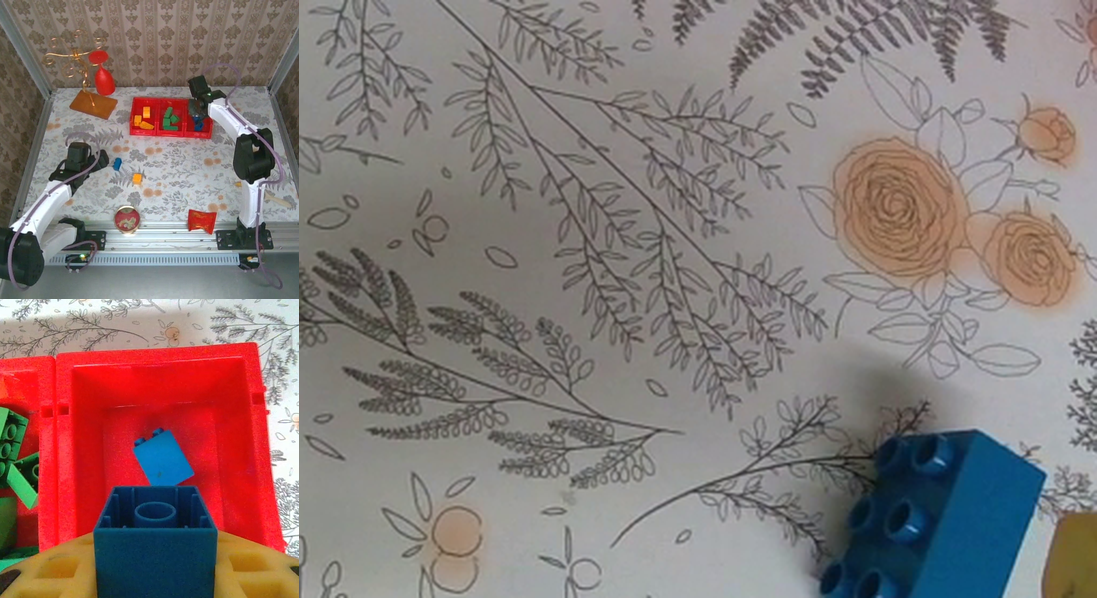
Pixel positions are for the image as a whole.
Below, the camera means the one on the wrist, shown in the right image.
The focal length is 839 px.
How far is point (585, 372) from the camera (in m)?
0.194
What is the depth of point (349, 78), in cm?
19.9
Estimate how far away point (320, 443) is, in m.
0.177
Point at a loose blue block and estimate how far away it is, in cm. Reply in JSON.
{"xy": [933, 555], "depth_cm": 16.8}
